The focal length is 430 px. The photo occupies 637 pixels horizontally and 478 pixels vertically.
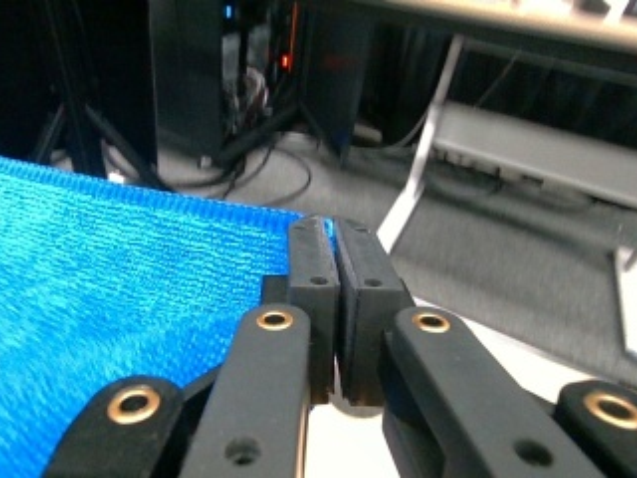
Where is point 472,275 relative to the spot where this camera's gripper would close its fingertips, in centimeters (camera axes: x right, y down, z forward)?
(46.7, 10.6, 124.0)

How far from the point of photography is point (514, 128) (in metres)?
1.374

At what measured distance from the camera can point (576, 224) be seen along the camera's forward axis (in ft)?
5.327

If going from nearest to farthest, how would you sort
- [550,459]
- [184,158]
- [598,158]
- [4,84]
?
[550,459], [4,84], [598,158], [184,158]

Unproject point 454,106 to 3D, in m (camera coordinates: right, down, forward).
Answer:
(0.435, -0.425, 1.415)

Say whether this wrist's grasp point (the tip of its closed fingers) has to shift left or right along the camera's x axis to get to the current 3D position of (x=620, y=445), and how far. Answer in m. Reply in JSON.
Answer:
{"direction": "right", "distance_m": 0.032}

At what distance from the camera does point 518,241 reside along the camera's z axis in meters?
1.505

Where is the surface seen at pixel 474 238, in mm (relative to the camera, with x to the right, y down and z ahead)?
(525, -3, 1497)

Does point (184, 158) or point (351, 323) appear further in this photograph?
point (184, 158)

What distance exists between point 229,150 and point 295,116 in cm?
47.8

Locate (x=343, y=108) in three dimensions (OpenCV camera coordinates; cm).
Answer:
(8.1, -43.9, 146.2)

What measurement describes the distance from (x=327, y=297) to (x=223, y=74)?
5.284ft

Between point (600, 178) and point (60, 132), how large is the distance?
5.476ft

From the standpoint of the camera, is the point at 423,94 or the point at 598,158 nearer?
the point at 598,158

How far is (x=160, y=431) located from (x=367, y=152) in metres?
1.876

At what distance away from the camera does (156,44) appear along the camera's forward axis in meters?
1.360

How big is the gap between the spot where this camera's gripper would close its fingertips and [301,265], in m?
0.025

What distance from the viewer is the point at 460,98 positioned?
1.607 meters

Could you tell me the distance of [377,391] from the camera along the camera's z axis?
83 millimetres

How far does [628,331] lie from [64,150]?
1771 millimetres

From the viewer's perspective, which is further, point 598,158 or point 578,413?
point 598,158

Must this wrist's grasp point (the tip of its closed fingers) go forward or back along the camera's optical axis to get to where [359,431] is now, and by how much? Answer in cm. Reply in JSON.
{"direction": "forward", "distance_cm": 17.2}

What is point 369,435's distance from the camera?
283mm

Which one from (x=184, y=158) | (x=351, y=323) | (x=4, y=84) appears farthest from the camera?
(x=184, y=158)

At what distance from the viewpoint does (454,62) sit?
1.278 metres

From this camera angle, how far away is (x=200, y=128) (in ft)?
4.933

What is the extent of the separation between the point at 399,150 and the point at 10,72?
139.3 cm
